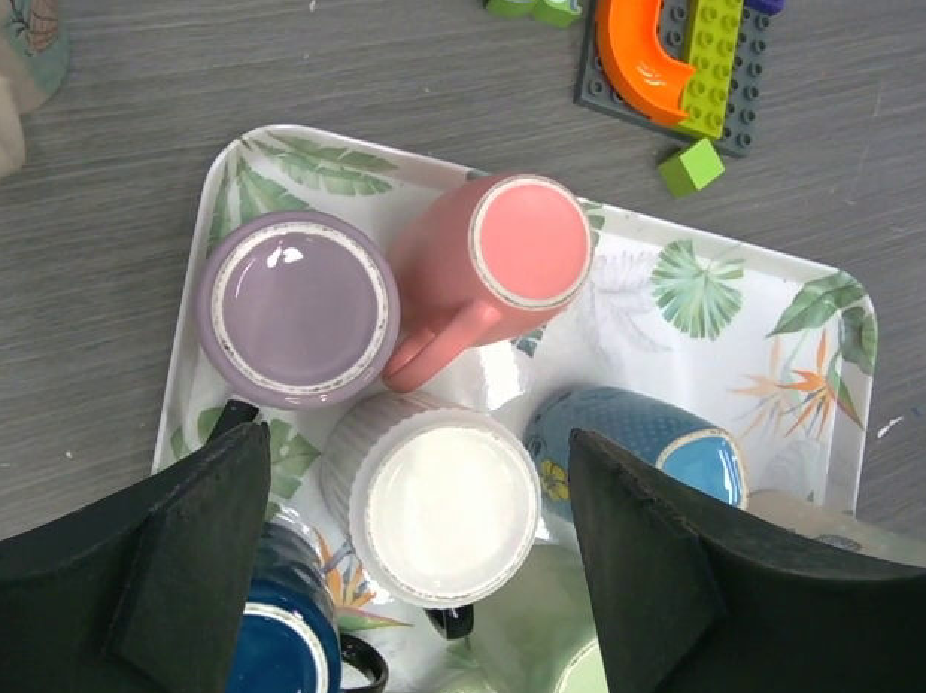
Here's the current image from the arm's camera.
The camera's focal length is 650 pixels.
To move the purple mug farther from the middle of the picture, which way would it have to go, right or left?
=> left
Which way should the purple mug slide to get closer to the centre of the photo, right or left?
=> right
